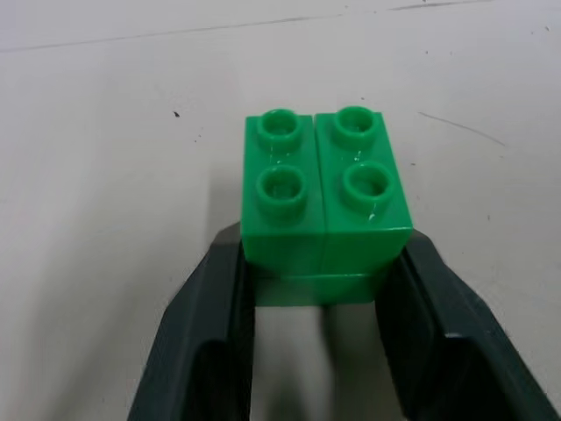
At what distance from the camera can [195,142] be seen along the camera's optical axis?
132mm

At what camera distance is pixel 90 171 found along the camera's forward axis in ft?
0.405

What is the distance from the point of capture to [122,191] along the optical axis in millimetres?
118

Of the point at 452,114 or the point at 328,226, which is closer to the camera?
the point at 328,226

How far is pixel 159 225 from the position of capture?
0.361ft

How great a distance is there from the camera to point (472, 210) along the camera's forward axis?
0.113 meters

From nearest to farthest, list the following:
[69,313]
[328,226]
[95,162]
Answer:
[328,226]
[69,313]
[95,162]

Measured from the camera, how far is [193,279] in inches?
2.76

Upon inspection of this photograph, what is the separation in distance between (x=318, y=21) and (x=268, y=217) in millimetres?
150

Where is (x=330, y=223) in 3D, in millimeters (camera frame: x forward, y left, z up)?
(67, -9, -2)

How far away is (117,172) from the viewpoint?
12.3cm

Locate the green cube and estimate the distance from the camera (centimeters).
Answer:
(328, 202), 6.9 centimeters

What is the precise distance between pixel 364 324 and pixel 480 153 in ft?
0.272

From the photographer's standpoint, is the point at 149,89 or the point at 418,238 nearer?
the point at 418,238

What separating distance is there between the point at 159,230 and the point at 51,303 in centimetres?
3.6

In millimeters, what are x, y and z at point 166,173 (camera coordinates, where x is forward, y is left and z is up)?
(123, 41, 14)

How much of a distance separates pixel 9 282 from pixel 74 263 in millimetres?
18

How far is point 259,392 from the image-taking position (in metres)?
0.082
